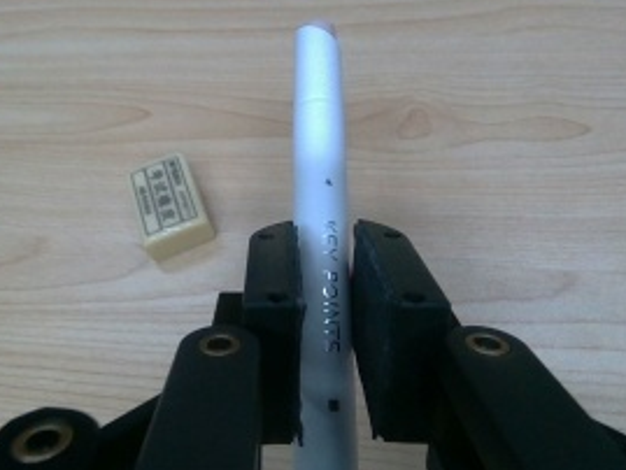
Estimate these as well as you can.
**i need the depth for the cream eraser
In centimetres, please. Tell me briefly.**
That's 16.4 centimetres.

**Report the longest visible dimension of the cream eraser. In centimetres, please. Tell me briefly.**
Somewhere around 3.3 centimetres.

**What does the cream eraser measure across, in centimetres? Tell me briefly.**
Around 2.1 centimetres, I'd say.

